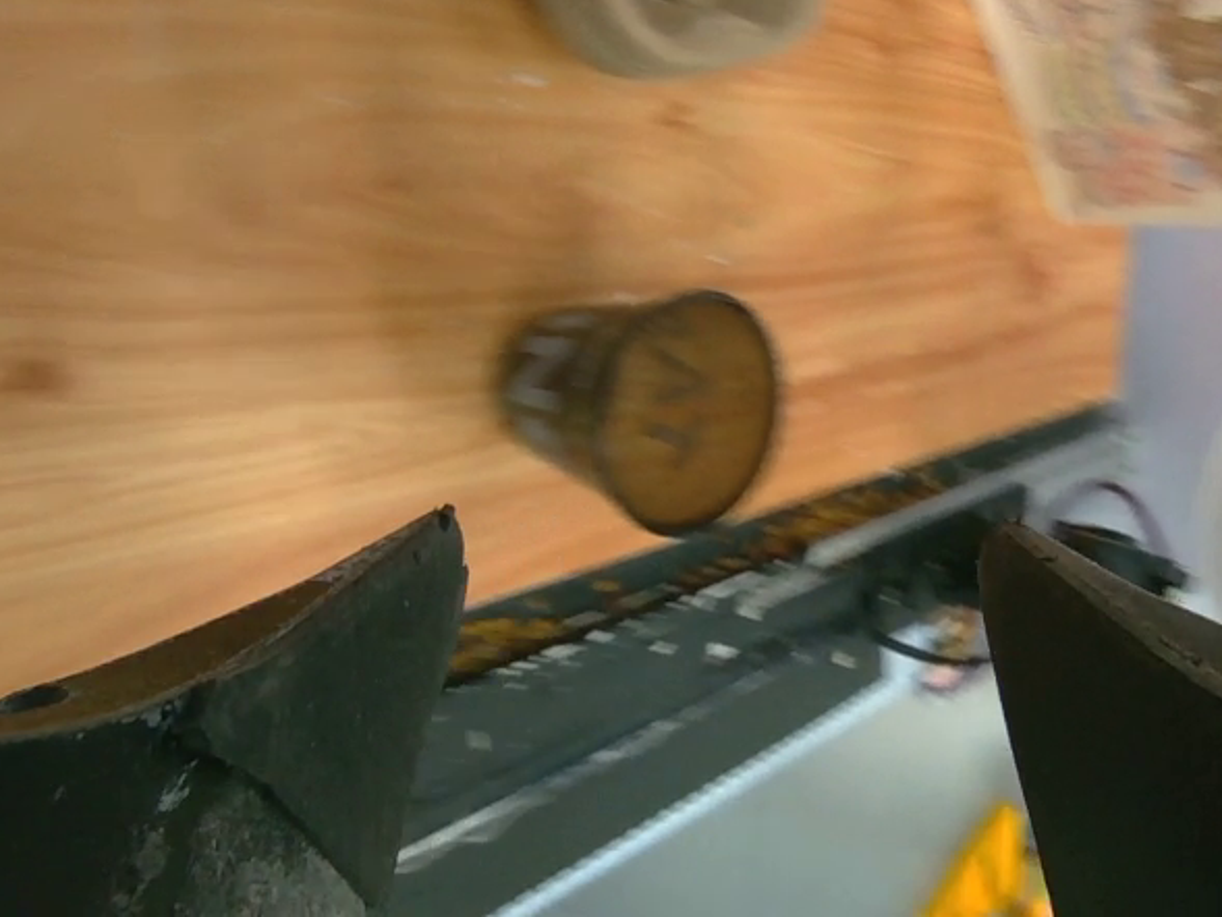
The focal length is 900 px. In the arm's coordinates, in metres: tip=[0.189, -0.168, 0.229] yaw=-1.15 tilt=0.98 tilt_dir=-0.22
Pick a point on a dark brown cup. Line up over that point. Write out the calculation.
Dark brown cup: pixel (667, 382)
Where the gripper would land: (293, 393)
Error right in the image ≈ 0.133 m
Error up in the image ≈ -0.001 m
Image right, in the arm's axes = (cos(yaw), sin(yaw)) = (cos(-1.15), sin(-1.15)) = (0.408, -0.913)
Image up, in the arm's axes = (-sin(yaw), cos(yaw)) = (0.913, 0.408)
Move = error right × image right + error up × image up = 0.133 × (0.408, -0.913) + (-0.001) × (0.913, 0.408) = (0.053, -0.122) m
New position = tip + move = (0.189, -0.168) + (0.053, -0.122) = (0.242, -0.290) m
Length of the move = √(0.053² + (-0.122)²) = 0.133 m
Lined up to begin with (within 0.02 m)? 0.133 ≥ 0.02, so no
